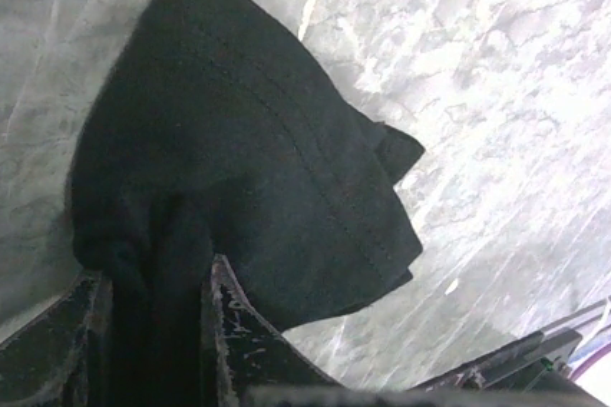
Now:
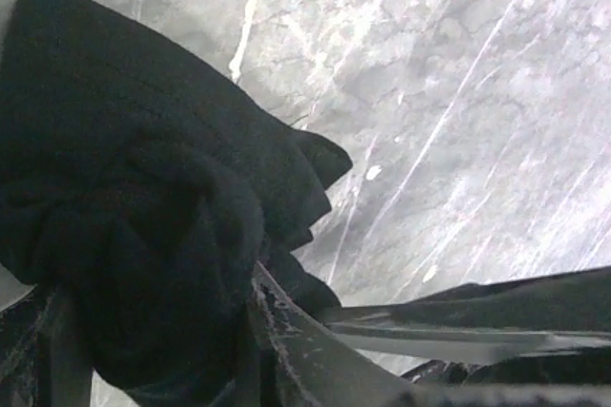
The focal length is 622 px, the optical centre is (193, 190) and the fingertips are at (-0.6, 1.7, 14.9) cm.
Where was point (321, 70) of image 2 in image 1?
[370, 76]
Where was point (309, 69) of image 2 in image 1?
[358, 73]
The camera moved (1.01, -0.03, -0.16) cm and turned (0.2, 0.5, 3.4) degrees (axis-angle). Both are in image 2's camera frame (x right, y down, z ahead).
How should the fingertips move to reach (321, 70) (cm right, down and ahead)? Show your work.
In image 1: (370, 76)
Lens distortion: small
Without the rotation = (370, 76) rotated by (-0.2, -0.5, -3.4) degrees = (357, 68)
Shift in x = 357 - 321 = 36 px
Pixels from centre = 357 - 193 = 164 px
Depth = (focal length * move right - pixels from centre * move ahead) / shift = (622 * 1.01 - 164 * (-0.16)) / 36 = (628.22 - (-26.24)) / 36 = 654.46 / 36 = 18.2 cm
Right of the camera = (x - centre x) * depth / focal length = (321 - 193) * 18.2 / 622 = 3.7 cm
Down from the camera = (y - centre y) * depth / focal length = (70 - 190) * 18.2 / 622 = -3.5 cm
Offset = (right, down, depth) - fingertips = (3.7, -3.5, 18.2) - (-0.6, 1.7, 14.9) = (4.3, -5.2, 3.3) cm
Between the fingers? no
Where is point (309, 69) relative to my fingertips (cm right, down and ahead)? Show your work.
In image 1: (358, 73)
Lens distortion: small
Without the rotation = (358, 73) rotated by (-0.2, -0.5, -3.4) degrees = (345, 66)
Shift in x = 345 - 309 = 36 px
Pixels from centre = 345 - 193 = 152 px
Depth = (focal length * move right - pixels from centre * move ahead) / shift = (622 * 1.01 - 152 * (-0.16)) / 36 = (628.22 - (-24.32)) / 36 = 652.54 / 36 = 18.1 cm
Right of the camera = (x - centre x) * depth / focal length = (309 - 193) * 18.1 / 622 = 3.4 cm
Down from the camera = (y - centre y) * depth / focal length = (69 - 190) * 18.1 / 622 = -3.5 cm
Offset = (right, down, depth) - fingertips = (3.4, -3.5, 18.1) - (-0.6, 1.7, 14.9) = (4.0, -5.2, 3.2) cm
Between the fingers? no
